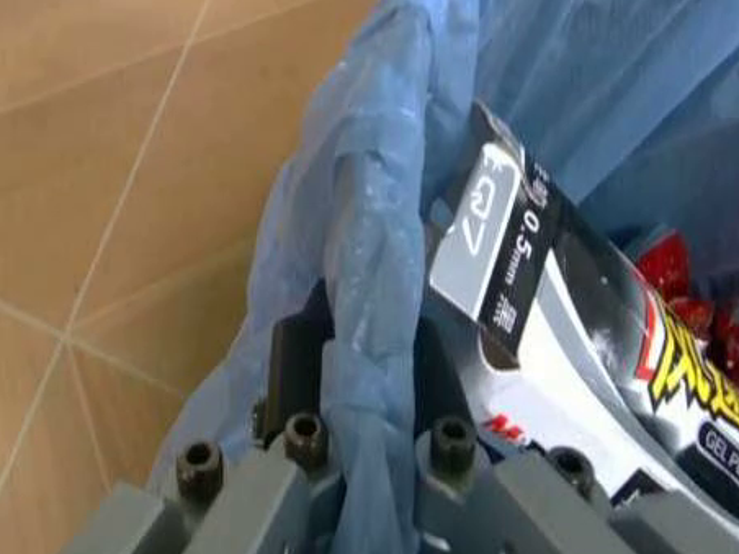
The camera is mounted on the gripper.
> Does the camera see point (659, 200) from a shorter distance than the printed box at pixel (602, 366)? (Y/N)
N.
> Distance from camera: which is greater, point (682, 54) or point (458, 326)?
point (682, 54)
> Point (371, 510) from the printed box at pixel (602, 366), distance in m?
0.07
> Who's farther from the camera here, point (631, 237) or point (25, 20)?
point (25, 20)
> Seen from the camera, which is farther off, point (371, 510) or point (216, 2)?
point (216, 2)
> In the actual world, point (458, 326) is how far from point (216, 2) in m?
0.40
